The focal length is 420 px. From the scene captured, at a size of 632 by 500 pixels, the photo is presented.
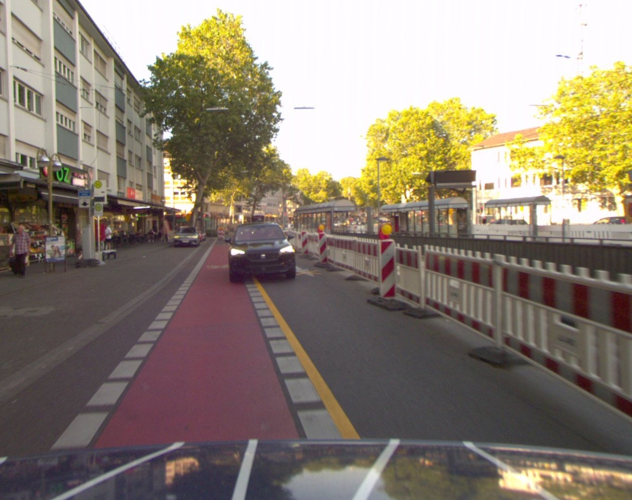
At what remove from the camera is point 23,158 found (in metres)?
19.3

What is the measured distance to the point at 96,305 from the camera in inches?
341

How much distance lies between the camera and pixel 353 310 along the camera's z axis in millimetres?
8082

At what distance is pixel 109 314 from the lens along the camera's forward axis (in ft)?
25.7

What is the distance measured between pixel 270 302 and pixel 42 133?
1760cm

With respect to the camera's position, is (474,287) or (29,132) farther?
(29,132)

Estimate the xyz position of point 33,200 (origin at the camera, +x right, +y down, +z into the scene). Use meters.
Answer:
(-11.29, -1.95, 15.02)

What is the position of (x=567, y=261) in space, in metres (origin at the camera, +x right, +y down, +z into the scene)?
(5.58, 0.22, 10.57)

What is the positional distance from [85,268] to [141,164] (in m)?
28.4

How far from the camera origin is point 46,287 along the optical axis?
10.9 m

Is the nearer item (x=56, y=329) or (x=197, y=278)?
(x=56, y=329)

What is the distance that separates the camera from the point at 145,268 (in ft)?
53.5

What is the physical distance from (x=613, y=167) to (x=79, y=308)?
47014 millimetres

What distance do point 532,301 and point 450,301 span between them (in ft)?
6.38

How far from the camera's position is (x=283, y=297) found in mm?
9617

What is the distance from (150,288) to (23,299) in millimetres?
3189

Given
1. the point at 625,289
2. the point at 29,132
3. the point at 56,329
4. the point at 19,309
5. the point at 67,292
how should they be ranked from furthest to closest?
the point at 29,132 > the point at 67,292 > the point at 625,289 > the point at 19,309 > the point at 56,329

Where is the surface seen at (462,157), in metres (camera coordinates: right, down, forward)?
(23.93, -15.93, 75.14)

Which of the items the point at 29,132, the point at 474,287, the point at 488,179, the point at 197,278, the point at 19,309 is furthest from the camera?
the point at 488,179

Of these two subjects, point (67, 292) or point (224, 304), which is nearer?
point (224, 304)

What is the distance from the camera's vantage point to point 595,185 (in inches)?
1880

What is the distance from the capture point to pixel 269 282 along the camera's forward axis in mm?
11953

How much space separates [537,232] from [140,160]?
113ft
